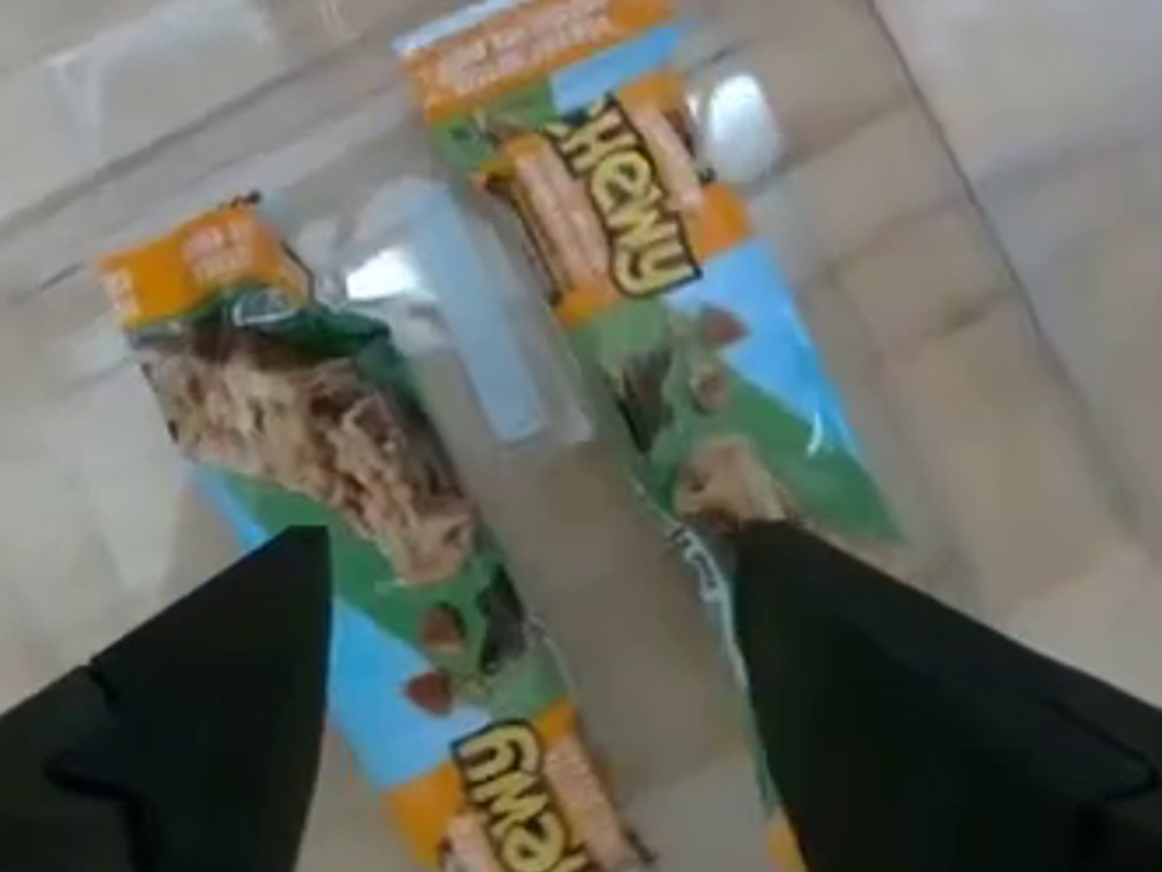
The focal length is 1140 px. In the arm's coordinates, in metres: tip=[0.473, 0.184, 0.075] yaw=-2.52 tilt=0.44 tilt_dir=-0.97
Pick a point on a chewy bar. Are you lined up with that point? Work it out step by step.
Chewy bar: pixel (278, 376)
Going straight down, the gripper lands at: (504, 546)
Gap right in the image ≈ -0.034 m
Gap up in the image ≈ 0.025 m
Image right, in the arm's axes = (cos(yaw), sin(yaw)) = (cos(-2.52), sin(-2.52)) = (-0.813, -0.582)
Image up, in the arm's axes = (-sin(yaw), cos(yaw)) = (0.582, -0.813)
Move = gap right × image right + gap up × image up = -0.034 × (-0.813, -0.582) + 0.025 × (0.582, -0.813) = (0.042, -0.001) m
Goal = tip + move = (0.473, 0.184) + (0.042, -0.001) = (0.515, 0.183) m
Distance to move = √(0.042² + (-0.001)²) = 0.042 m
Lined up (within 0.02 m)? 0.042 ≥ 0.02, so no
